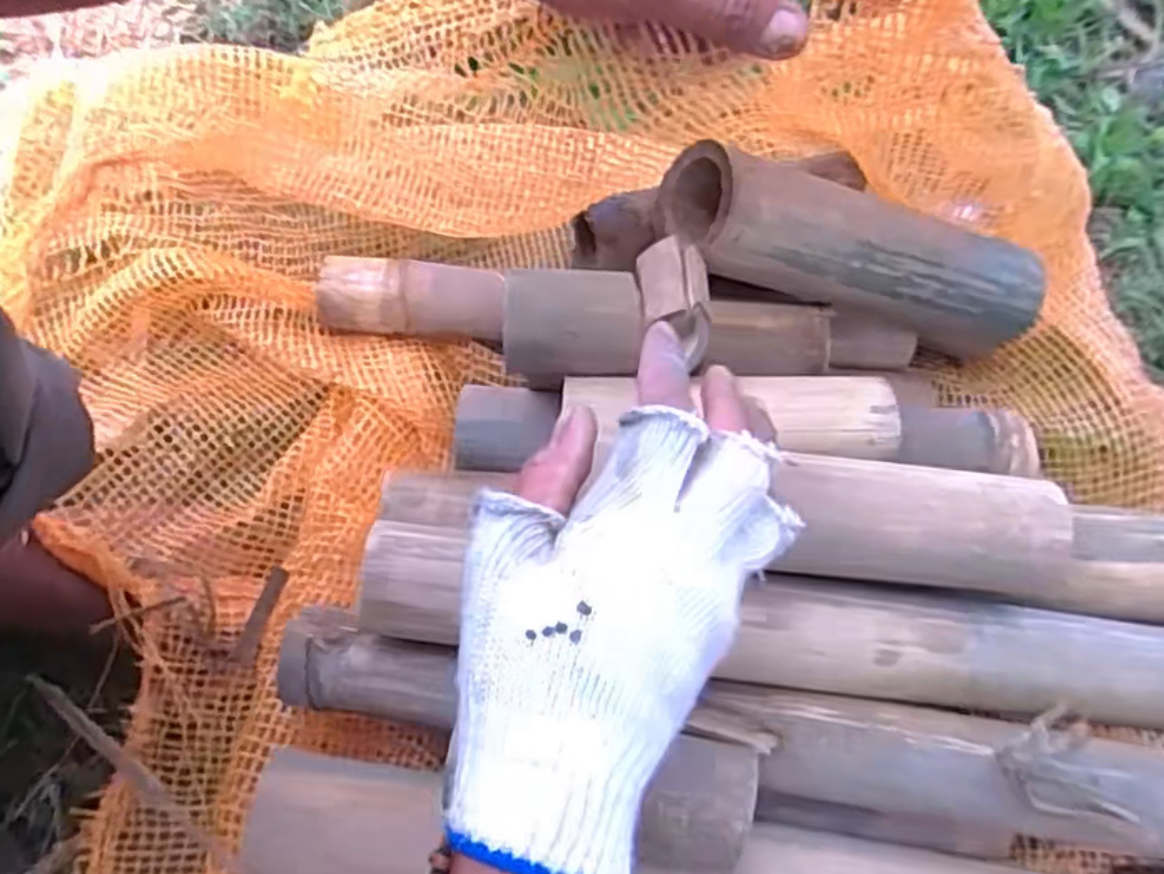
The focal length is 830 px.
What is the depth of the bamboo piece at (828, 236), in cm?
47.6
